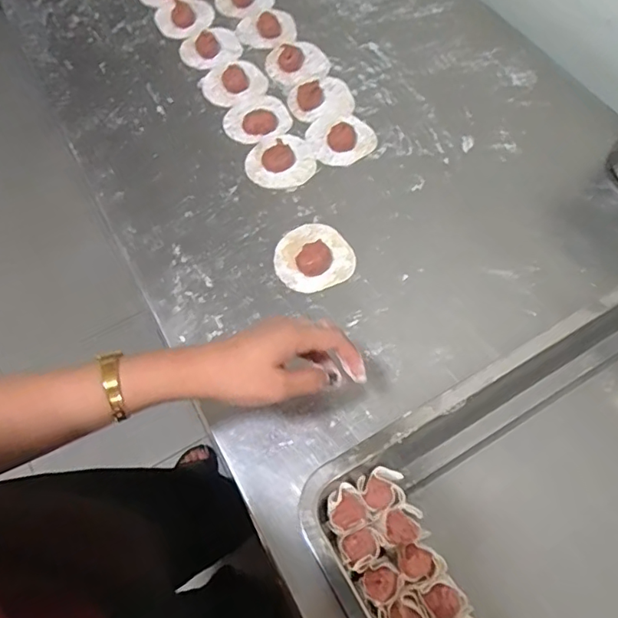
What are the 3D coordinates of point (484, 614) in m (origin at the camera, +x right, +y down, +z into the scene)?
(0.141, 0.246, 0.437)

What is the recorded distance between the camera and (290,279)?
56.6 centimetres

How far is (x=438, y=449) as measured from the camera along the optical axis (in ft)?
1.58

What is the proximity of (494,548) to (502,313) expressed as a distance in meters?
0.22

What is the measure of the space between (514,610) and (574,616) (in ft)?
0.16

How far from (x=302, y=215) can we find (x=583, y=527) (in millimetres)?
408

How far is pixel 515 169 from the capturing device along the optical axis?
62.4 cm

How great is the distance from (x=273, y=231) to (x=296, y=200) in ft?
0.17

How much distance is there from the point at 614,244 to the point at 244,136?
43.8cm

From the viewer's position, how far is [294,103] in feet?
2.19

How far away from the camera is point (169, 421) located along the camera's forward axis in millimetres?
1280

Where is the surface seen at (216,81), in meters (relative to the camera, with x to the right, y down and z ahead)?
(-0.122, -0.300, 0.699)

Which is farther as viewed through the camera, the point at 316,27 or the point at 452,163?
the point at 316,27

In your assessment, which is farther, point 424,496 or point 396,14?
point 396,14

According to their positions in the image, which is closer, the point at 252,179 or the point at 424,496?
the point at 424,496

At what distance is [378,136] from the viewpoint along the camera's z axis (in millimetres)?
643

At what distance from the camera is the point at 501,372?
466mm

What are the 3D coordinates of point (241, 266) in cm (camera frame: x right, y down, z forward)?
(-7.3, -4.6, 57.5)

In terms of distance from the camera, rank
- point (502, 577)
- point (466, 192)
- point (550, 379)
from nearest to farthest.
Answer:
point (502, 577) < point (550, 379) < point (466, 192)

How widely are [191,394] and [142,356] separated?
4.5 cm

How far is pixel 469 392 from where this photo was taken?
0.46 m

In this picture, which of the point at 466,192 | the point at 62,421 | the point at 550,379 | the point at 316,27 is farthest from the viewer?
the point at 316,27

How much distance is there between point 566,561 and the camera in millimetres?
461
